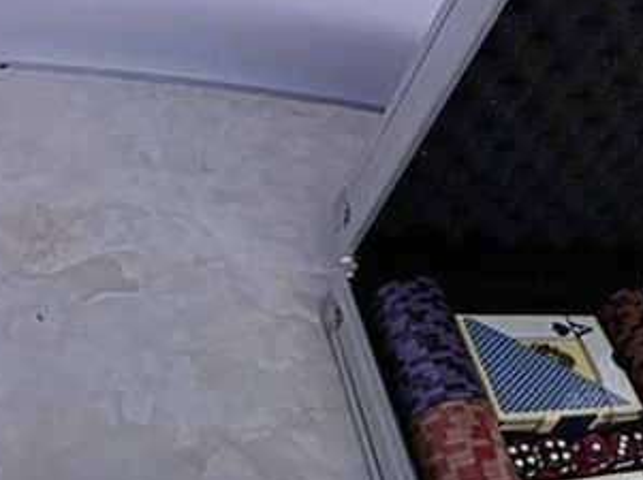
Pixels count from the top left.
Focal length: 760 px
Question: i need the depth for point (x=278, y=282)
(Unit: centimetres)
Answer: 38.9 cm.

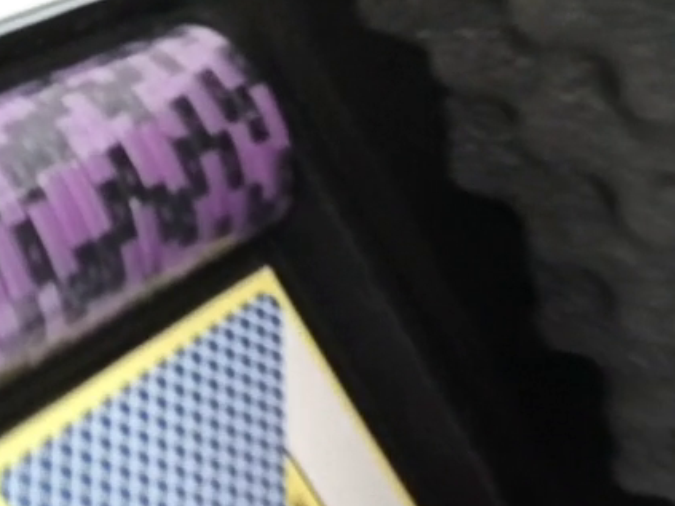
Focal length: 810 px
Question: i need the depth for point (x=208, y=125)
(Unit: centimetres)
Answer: 12.5 cm.

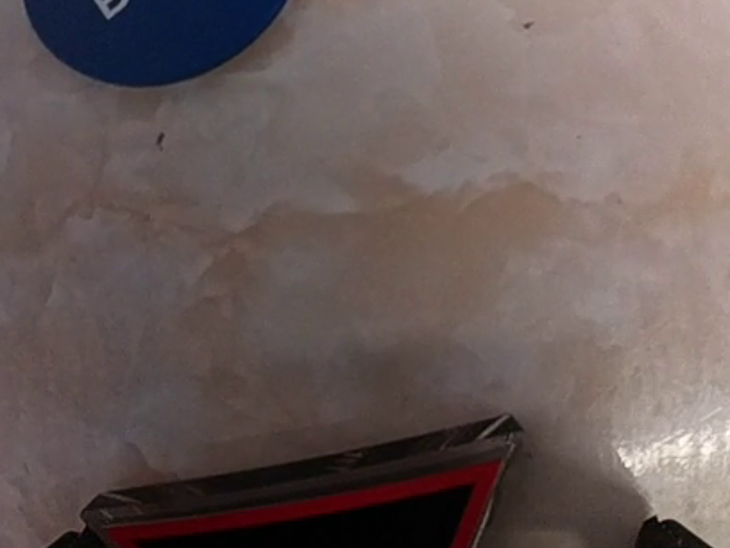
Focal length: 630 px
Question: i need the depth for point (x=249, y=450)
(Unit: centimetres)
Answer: 9.6 cm.

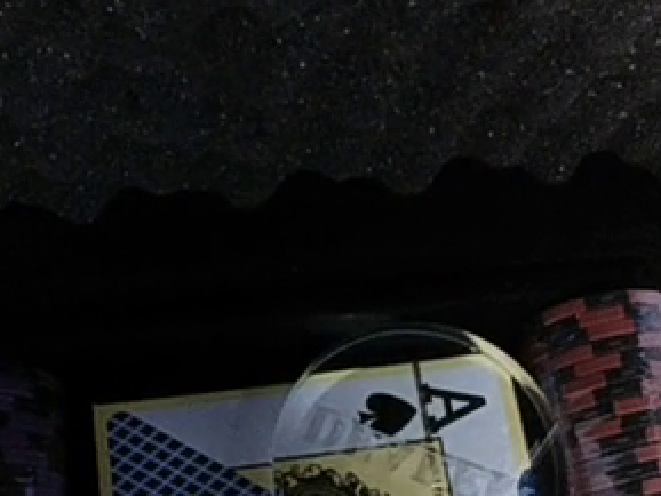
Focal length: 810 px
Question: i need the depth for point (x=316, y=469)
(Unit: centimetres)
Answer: 15.6 cm.

